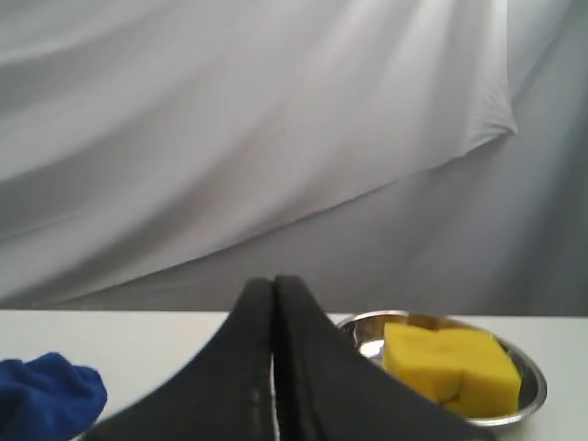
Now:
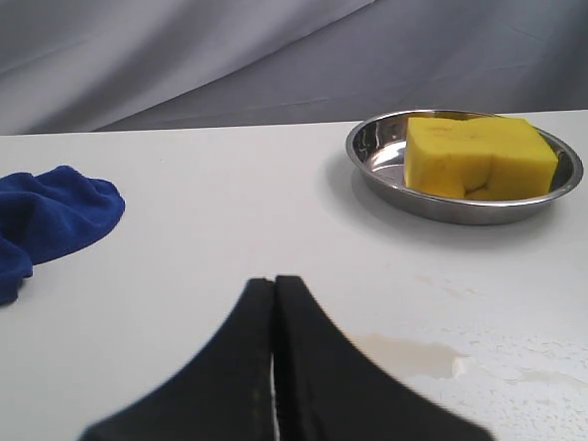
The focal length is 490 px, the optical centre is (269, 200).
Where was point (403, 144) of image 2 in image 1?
[381, 343]
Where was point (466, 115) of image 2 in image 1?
[438, 322]
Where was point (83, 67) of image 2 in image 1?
[83, 237]
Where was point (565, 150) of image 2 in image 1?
[530, 366]
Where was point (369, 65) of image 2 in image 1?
[350, 251]
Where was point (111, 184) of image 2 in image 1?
[96, 372]
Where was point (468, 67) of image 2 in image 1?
[441, 259]
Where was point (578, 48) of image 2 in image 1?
[540, 249]
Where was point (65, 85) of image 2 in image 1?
[62, 252]
